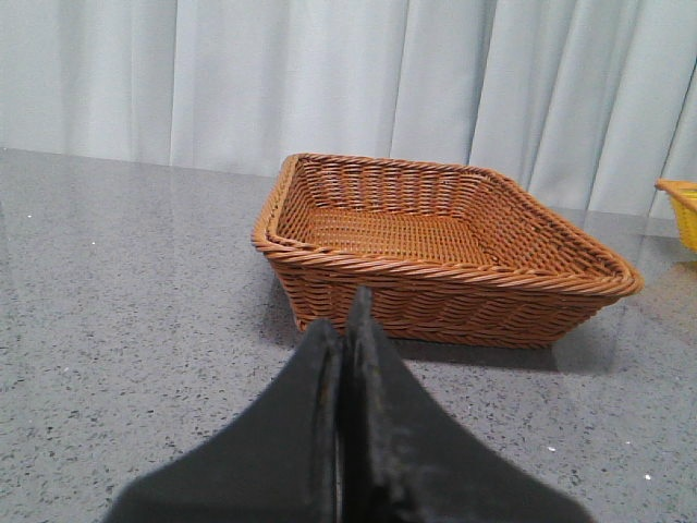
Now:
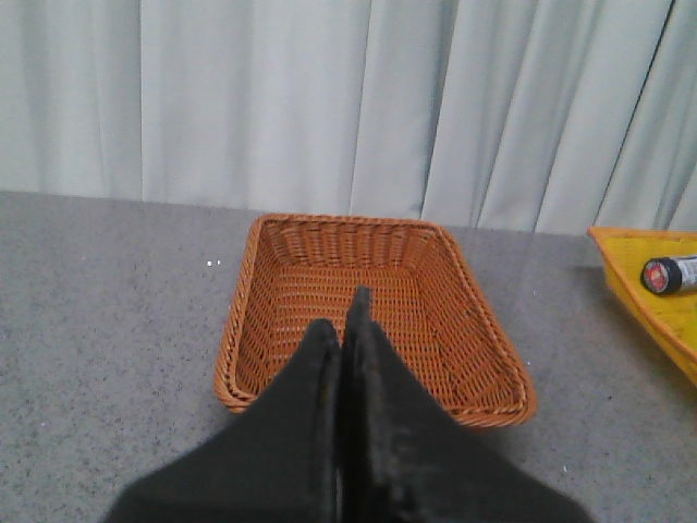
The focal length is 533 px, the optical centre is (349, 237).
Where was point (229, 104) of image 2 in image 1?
[264, 61]
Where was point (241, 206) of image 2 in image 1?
[271, 175]
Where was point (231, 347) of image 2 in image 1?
[270, 218]
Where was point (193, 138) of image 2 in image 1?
[225, 98]
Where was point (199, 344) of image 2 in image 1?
[228, 259]
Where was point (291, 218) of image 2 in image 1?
[329, 157]
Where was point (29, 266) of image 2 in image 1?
[45, 198]
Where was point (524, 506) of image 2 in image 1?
on the gripper
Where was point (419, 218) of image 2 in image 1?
hidden
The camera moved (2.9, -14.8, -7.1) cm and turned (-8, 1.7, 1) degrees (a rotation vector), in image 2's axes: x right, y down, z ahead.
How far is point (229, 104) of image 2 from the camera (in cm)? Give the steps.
Same point in image 1: (264, 61)
Lens distortion: small
Without the rotation = (264, 61) rotated by (8, -1.7, -1) degrees = (238, -26)
Shift in y = -26 - 104 = -130 px
Pixels from centre = -26 - 237 = -263 px
Depth = (focal length × move down - pixels from centre × move ahead) / shift = (533 × (-14.8) - (-263) × (-7.1)) / (-130) = (-7888.4 - 1867.3) / (-130) = -9755.7 / (-130) = 75.0 cm
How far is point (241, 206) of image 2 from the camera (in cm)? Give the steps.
Same point in image 1: (271, 175)
Lens distortion: small
Without the rotation = (271, 175) rotated by (8, -1.7, -1) degrees = (251, 99)
Shift in y = 99 - 206 = -107 px
Pixels from centre = 99 - 237 = -138 px
Depth = (focal length × move down - pixels from centre × move ahead) / shift = (533 × (-14.8) - (-138) × (-7.1)) / (-107) = (-7888.4 - 979.8) / (-107) = -8868.2 / (-107) = 82.9 cm
